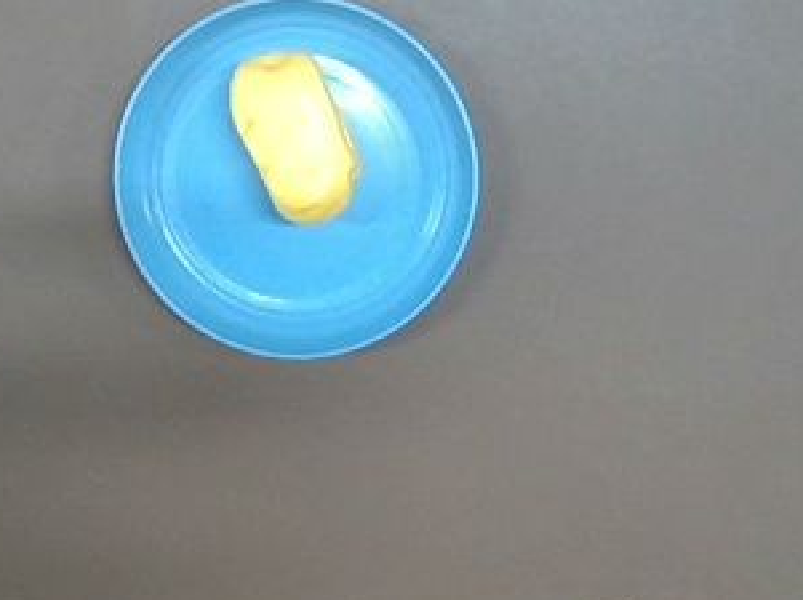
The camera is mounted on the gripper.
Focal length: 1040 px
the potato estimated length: 9.1cm
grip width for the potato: 5.0cm
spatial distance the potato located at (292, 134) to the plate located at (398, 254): 9.9cm
